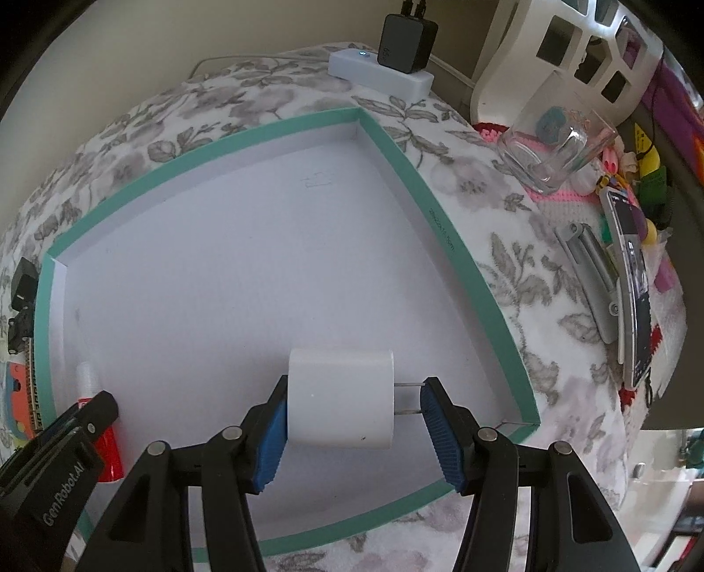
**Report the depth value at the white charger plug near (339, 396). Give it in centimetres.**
About 9.7 centimetres.

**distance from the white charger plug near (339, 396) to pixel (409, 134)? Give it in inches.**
About 8.6 inches.

